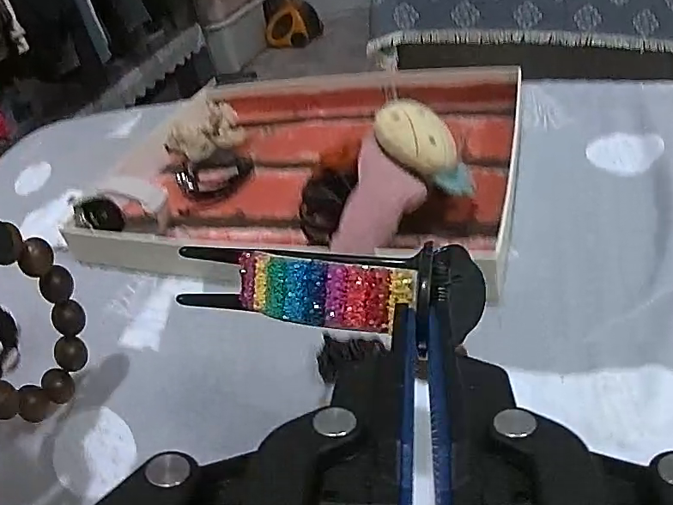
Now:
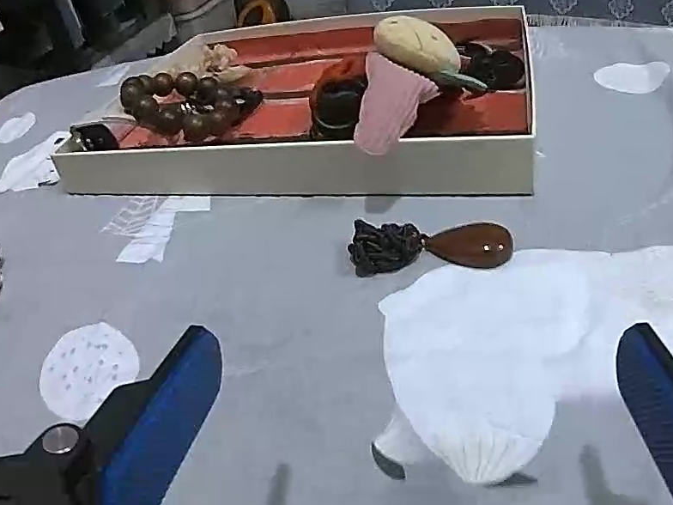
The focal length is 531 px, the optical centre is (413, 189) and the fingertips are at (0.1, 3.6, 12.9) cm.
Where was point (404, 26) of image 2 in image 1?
[404, 122]
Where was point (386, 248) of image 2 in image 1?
[352, 363]
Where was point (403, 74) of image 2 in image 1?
[394, 177]
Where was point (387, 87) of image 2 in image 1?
[373, 194]
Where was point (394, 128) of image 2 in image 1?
[370, 241]
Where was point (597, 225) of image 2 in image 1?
[559, 341]
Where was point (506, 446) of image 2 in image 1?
out of view
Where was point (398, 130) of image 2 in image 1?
[375, 242]
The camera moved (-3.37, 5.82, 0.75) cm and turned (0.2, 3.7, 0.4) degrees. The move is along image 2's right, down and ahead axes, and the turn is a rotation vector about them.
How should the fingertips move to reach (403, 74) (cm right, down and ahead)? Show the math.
In image 1: (394, 177)
Lens distortion: small
Corrected for the turn = (394, 177) rotated by (-0.2, -3.7, -0.4) degrees = (359, 179)
Parallax in y = 179 - 74 = 105 px
Pixels from centre = 179 - 189 = -10 px
Depth = (focal length · move down - pixels from centre · move ahead) / parallax = (531 · 5.82 - (-10) · 0.75) / 105 = (3090.42 - (-7.5)) / 105 = 3097.92 / 105 = 29.5 cm
Right of the camera = (x - centre x) · depth / focal length = (403 - 413) · 29.5 / 531 = -0.6 cm
Down from the camera = (y - centre y) · depth / focal length = (74 - 189) · 29.5 / 531 = -6.4 cm
Offset = (right, down, depth) - fingertips = (-0.6, -6.4, 29.5) - (0.1, 3.6, 12.9) = (-0.7, -10.0, 16.6) cm
Would closing now pinch that exact spot? no
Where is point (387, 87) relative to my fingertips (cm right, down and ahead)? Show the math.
In image 1: (373, 194)
Lens distortion: small
Corrected for the turn = (373, 194) rotated by (-0.2, -3.7, -0.4) degrees = (338, 196)
Parallax in y = 196 - 87 = 109 px
Pixels from centre = 196 - 189 = 7 px
Depth = (focal length · move down - pixels from centre · move ahead) / parallax = (531 · 5.82 - 7 · 0.75) / 109 = (3090.42 - 5.25) / 109 = 3085.17 / 109 = 28.3 cm
Right of the camera = (x - centre x) · depth / focal length = (387 - 413) · 28.3 / 531 = -1.4 cm
Down from the camera = (y - centre y) · depth / focal length = (87 - 189) · 28.3 / 531 = -5.4 cm
Offset = (right, down, depth) - fingertips = (-1.4, -5.4, 28.3) - (0.1, 3.6, 12.9) = (-1.5, -9.0, 15.4) cm
Would closing now pinch that exact spot? no
